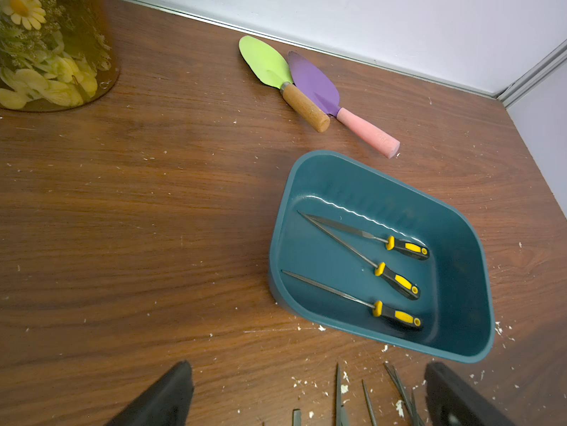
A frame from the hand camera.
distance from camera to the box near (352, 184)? 28.9 cm
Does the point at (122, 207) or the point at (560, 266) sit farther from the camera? the point at (560, 266)
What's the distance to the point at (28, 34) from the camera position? 21.3 cm
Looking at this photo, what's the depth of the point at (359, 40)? 46.2 cm
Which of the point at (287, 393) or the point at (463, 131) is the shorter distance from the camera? the point at (287, 393)
